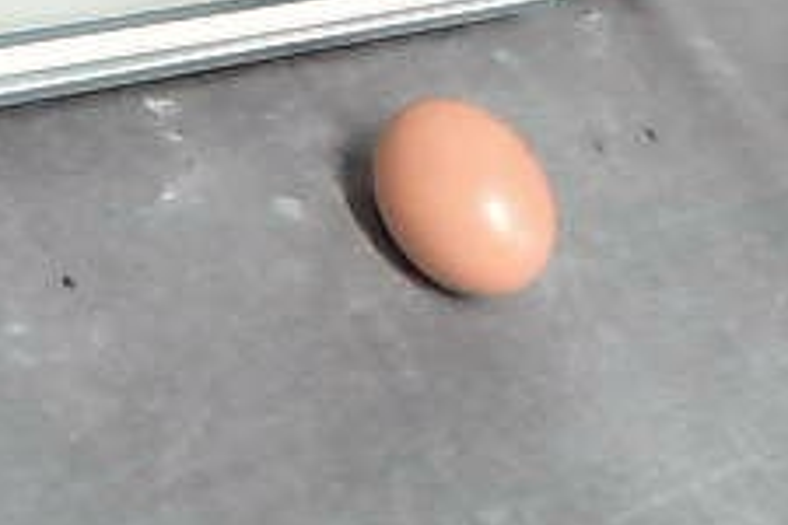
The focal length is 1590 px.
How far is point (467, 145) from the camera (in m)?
0.436
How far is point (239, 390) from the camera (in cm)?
39.8
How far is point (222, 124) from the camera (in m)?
0.444
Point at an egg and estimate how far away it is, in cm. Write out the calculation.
Location: (464, 197)
Endpoints: (391, 123), (539, 271)
Size in pixels = √((539 - 391)² + (271 - 123)²) = 209 px
Actual size ≈ 5.8 cm
Depth = focal length · actual size / size in pixels = 1590 · 5.8 / 209 = 44.1 cm
